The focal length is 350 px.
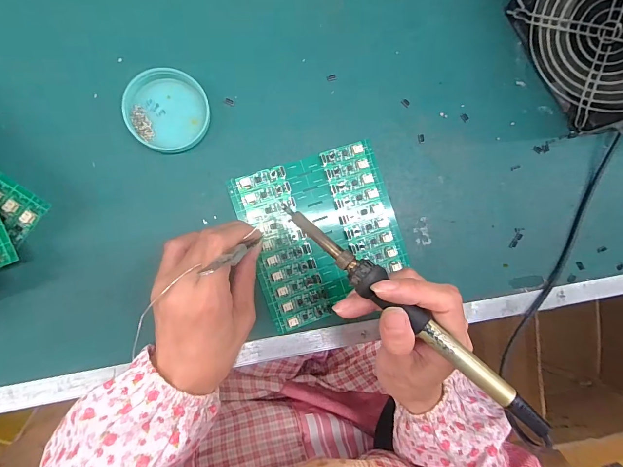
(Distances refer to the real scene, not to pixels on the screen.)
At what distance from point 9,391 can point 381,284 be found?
292 mm

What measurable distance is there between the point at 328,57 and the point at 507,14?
189 mm

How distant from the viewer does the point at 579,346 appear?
3.253ft

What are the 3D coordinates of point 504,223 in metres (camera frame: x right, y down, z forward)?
(0.192, -0.010, 0.348)

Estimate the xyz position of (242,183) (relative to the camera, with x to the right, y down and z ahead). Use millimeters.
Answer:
(-59, -43, 304)

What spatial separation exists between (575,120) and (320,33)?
26.6 centimetres

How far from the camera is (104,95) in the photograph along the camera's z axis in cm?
29.0

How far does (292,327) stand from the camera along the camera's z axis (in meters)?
0.307

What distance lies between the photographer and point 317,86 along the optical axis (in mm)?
319

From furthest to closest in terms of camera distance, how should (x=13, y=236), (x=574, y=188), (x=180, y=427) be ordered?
(x=574, y=188) → (x=13, y=236) → (x=180, y=427)

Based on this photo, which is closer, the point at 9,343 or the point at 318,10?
the point at 9,343

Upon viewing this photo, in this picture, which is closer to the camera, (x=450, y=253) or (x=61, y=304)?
(x=61, y=304)

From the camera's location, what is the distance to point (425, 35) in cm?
33.9

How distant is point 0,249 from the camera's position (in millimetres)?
256

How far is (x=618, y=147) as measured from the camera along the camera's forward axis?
14.29 inches

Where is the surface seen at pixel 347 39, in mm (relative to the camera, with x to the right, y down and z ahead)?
(33, -178, 325)

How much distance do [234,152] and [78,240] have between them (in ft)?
0.474

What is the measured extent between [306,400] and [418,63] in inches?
15.10

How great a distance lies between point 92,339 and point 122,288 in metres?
0.046

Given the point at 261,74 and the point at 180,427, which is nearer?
the point at 180,427

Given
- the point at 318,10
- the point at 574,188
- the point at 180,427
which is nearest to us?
the point at 180,427

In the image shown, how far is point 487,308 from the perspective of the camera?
13.37 inches

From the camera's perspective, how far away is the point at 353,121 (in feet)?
1.069
